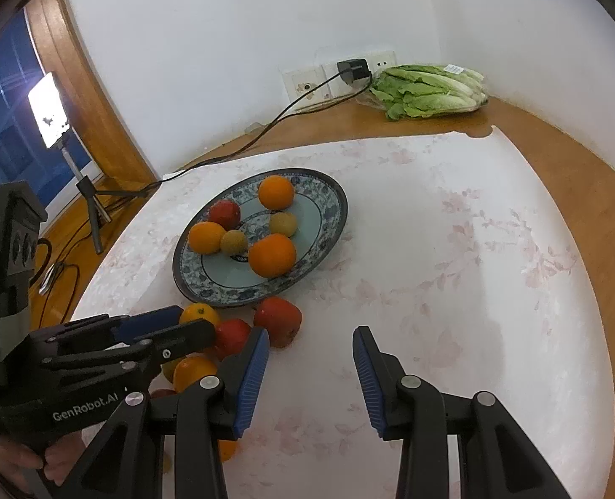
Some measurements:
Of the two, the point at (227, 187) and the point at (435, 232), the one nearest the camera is the point at (435, 232).
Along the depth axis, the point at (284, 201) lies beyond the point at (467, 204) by 0.05 m.
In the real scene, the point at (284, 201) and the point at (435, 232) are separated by 0.14 m, point to point.
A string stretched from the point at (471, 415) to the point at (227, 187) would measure 0.36 m.
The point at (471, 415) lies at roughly 0.06 m from the camera.
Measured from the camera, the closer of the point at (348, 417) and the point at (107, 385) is the point at (107, 385).
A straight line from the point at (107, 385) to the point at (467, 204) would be 0.27 m long.
